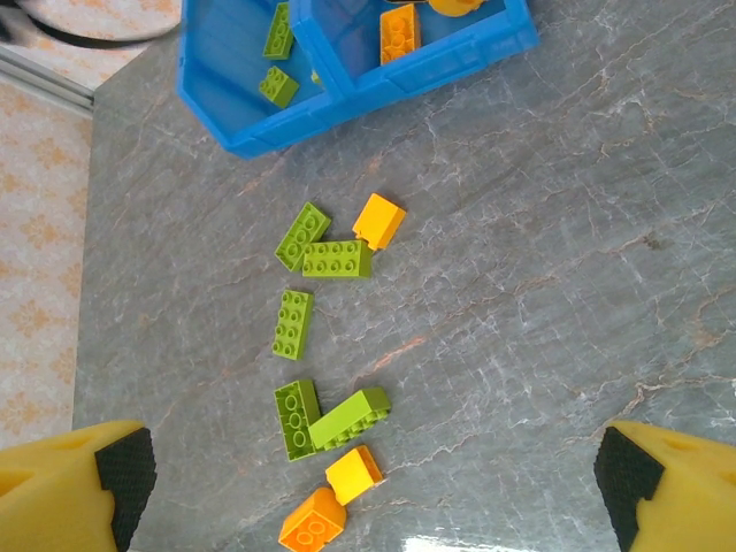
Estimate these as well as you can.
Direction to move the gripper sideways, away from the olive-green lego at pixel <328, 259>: right.
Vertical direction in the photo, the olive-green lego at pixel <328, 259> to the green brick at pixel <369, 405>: down.
